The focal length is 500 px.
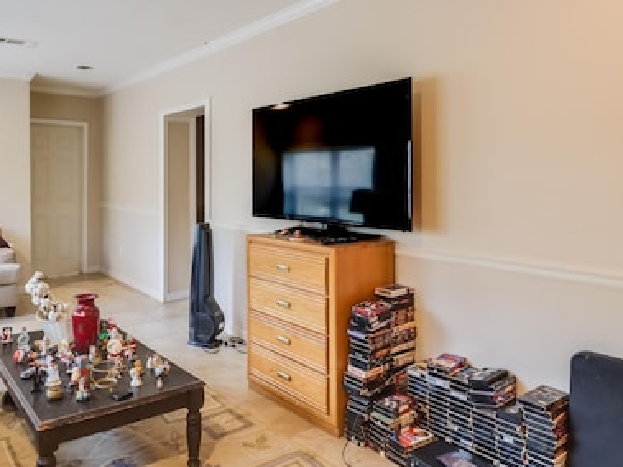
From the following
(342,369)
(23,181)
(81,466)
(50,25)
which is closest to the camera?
(81,466)

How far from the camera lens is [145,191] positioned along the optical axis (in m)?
5.38

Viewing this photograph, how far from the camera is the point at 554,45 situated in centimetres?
230

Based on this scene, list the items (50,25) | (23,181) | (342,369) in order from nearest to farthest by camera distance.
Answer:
(342,369) < (50,25) < (23,181)

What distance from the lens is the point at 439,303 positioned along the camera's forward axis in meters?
2.76

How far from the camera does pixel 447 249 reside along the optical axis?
8.91 feet

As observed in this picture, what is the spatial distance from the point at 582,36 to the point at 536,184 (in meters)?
0.63

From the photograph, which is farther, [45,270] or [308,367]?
[45,270]

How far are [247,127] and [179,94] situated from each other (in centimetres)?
123

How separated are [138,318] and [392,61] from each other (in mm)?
3239

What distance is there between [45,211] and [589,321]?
234 inches

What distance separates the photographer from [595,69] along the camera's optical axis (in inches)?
86.9

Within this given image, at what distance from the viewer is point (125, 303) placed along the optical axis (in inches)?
201

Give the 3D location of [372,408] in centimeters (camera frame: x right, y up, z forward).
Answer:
(28, -86, 261)

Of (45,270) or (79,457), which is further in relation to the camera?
(45,270)

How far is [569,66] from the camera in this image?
2267mm

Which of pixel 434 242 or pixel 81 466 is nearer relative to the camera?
pixel 81 466

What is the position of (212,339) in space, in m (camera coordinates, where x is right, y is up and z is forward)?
(-0.80, -0.84, 4.00)

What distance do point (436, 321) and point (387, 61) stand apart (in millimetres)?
1448

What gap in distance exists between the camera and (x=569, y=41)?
88.9 inches

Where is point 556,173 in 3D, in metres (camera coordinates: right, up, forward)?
(1.04, 0.27, 2.34)

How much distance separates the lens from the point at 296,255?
2835mm

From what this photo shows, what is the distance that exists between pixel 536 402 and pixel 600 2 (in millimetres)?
1632
